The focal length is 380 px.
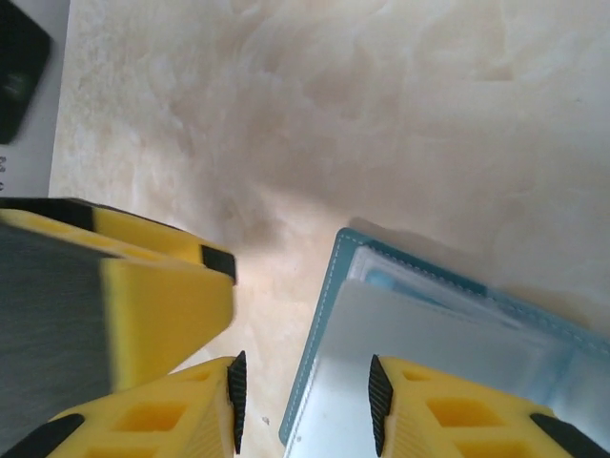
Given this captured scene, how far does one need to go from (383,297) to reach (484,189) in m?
0.047

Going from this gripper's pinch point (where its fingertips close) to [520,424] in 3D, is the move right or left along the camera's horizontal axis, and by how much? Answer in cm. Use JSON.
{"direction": "right", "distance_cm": 3.4}

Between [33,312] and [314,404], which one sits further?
[314,404]

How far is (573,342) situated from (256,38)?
18.7 centimetres

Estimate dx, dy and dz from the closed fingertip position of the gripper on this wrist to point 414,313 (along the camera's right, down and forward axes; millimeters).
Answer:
(34, -10, 25)

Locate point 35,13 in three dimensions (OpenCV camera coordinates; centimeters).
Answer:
(-32.4, -26.3, 44.7)

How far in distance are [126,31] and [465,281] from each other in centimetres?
32.9

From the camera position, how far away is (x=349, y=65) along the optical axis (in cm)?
15.3

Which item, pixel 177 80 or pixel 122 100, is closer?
pixel 177 80

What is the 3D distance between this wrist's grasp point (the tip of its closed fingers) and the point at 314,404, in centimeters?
6.3

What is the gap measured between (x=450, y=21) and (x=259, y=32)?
104 millimetres

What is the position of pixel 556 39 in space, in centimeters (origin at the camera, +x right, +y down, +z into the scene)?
(7.1, -5.5, 10.5)

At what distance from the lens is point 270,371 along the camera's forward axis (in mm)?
185

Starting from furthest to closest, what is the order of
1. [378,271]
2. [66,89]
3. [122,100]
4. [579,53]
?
[66,89] > [122,100] > [378,271] > [579,53]

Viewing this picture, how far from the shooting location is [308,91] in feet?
0.554

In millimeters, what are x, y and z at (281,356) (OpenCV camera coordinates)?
(-11, 59, 179)

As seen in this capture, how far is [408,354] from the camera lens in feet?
0.391

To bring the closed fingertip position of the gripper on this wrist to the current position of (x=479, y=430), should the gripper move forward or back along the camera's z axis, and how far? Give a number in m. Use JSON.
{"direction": "back", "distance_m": 0.035}

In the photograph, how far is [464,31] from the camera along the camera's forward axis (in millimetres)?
122

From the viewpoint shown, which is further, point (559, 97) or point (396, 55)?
point (396, 55)

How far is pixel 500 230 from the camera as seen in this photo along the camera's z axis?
11.4 cm

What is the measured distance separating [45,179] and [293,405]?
51.3 cm

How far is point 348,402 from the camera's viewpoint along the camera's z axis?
0.135 m

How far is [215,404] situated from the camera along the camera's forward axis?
0.227ft

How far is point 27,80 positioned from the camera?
131mm

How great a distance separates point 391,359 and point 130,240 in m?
0.117

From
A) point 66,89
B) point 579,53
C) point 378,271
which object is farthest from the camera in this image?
point 66,89
